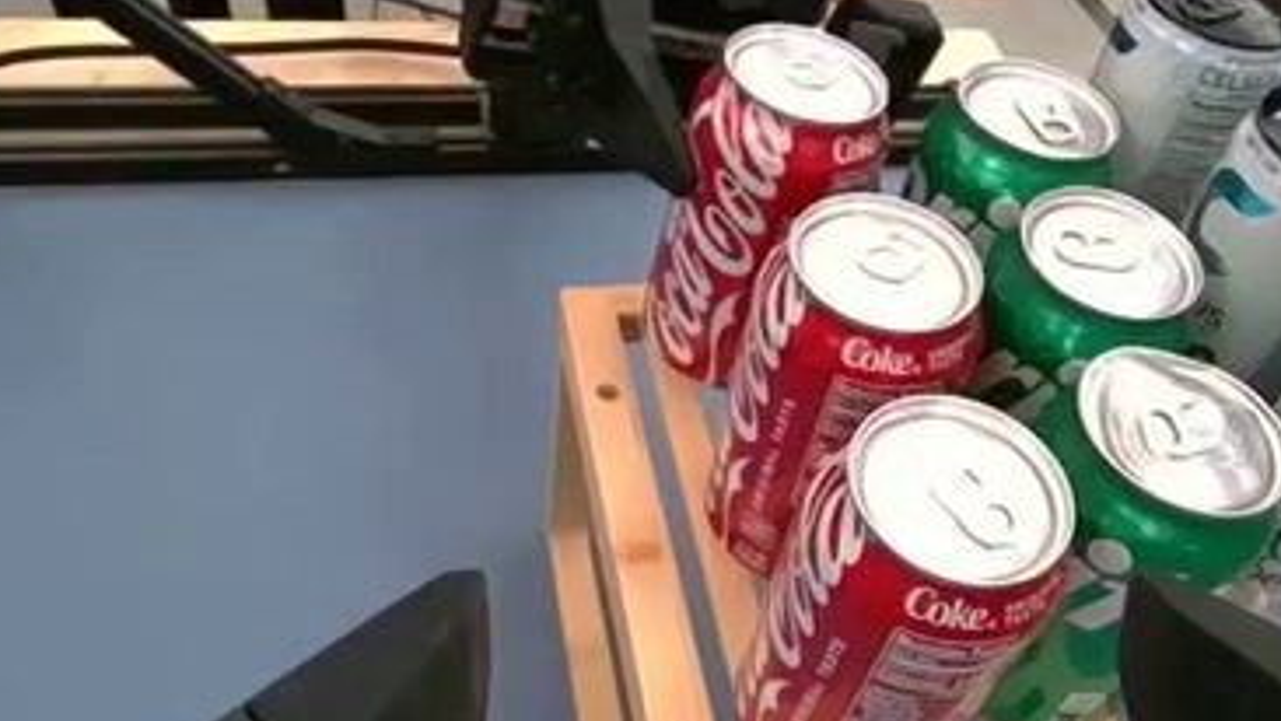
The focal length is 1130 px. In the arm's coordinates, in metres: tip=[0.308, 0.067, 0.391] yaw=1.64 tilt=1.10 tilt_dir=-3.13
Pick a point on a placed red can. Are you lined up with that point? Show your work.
Placed red can: pixel (859, 337)
Where the gripper would land if lowered straight down: below the image
Error right in the image: about 0.038 m
Error up in the image: about 0.160 m
Image right, in the arm's axes = (cos(yaw), sin(yaw)) = (cos(1.64), sin(1.64)) = (-0.069, 0.998)
Image up, in the arm's axes = (-sin(yaw), cos(yaw)) = (-0.998, -0.069)
Move = error right * image right + error up * image up = 0.038 * (-0.069, 0.998) + 0.160 * (-0.998, -0.069) = (-0.162, 0.027) m
New position = tip + move = (0.308, 0.067) + (-0.162, 0.027) = (0.146, 0.094) m
Distance to move = sqrt((-0.162)^2 + 0.027^2) = 0.164 m
Lined up (within 0.02 m)? 0.164 >= 0.02, so no
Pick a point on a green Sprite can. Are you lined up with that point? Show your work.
Green Sprite can: pixel (1100, 271)
Where the gripper would land if lowered straight down: below the image
Error right in the image: about 0.111 m
Error up in the image: about 0.193 m
Image right, in the arm's axes = (cos(yaw), sin(yaw)) = (cos(1.64), sin(1.64)) = (-0.069, 0.998)
Image up, in the arm's axes = (-sin(yaw), cos(yaw)) = (-0.998, -0.069)
Move = error right * image right + error up * image up = 0.111 * (-0.069, 0.998) + 0.193 * (-0.998, -0.069) = (-0.200, 0.097) m
New position = tip + move = (0.308, 0.067) + (-0.200, 0.097) = (0.108, 0.164) m
Distance to move = sqrt((-0.200)^2 + 0.097^2) = 0.222 m
Lined up (within 0.02 m)? 0.222 >= 0.02, so no
